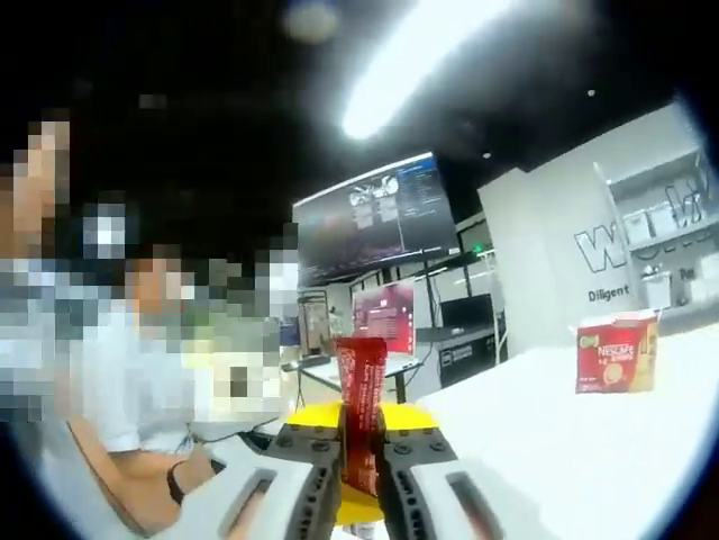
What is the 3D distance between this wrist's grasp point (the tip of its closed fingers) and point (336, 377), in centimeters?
50.1

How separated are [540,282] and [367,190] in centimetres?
231.6

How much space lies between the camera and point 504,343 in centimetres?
241.5

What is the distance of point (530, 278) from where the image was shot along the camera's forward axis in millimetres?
2142

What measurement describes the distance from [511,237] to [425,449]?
293.7 cm

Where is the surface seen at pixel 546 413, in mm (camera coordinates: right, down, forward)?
(409, 272, 350)

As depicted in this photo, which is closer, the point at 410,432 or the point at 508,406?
the point at 410,432

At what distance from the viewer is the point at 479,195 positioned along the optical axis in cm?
274.5

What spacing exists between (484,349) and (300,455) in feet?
9.37

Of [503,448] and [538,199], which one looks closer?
[503,448]

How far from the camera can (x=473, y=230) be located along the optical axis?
11.786 ft

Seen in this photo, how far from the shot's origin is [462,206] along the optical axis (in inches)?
125.71

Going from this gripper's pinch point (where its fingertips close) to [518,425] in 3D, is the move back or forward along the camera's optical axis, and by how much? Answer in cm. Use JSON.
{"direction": "forward", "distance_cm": 22.4}

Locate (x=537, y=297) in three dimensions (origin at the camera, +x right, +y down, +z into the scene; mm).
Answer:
(1918, 82, 2066)

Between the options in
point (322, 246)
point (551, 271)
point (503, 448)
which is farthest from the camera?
point (551, 271)

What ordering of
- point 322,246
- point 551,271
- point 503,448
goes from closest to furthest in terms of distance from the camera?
point 503,448 < point 322,246 < point 551,271

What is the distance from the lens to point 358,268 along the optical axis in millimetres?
784

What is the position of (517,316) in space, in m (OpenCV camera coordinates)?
(1.790, 0.305, 2.290)

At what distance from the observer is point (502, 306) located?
2.42 meters

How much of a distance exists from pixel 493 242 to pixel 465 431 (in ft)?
8.96

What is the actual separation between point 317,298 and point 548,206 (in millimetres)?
5259

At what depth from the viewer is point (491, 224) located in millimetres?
2576

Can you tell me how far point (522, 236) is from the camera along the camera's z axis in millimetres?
2202

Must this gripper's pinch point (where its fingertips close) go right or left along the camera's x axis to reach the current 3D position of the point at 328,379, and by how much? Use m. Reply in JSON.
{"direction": "left", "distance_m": 0.094}

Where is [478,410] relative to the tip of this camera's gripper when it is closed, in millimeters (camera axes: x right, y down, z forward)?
(284, 247, 365)

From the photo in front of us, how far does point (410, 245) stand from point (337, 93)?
165.4 cm

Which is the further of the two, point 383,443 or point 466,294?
point 466,294
